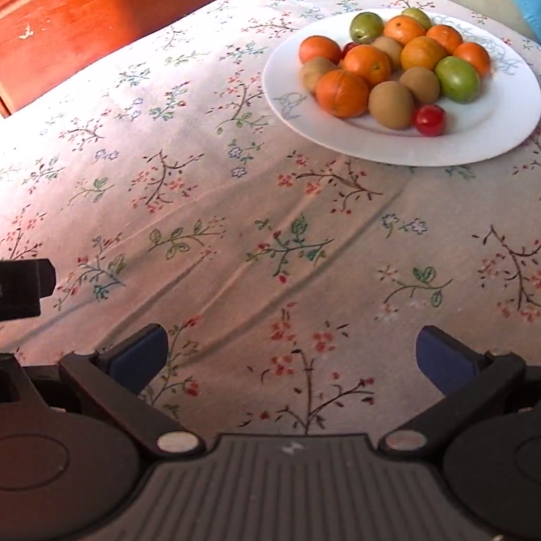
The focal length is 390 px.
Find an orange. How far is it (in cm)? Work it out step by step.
Position in the image: (341, 92)
Opposite edges: (316, 87), (368, 101)
Span in the image = sqrt((368 - 316)^2 + (101 - 87)^2) = 54 px
Actual span ≈ 3.3 cm
Distance from the camera = focal length * actual span / span in the image = 390 * 3.3 / 54 = 23.8 cm
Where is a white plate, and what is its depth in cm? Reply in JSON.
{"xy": [491, 126], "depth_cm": 21.5}
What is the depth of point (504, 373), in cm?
7.3
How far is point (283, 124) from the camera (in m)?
0.252
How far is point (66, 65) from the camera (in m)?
0.352
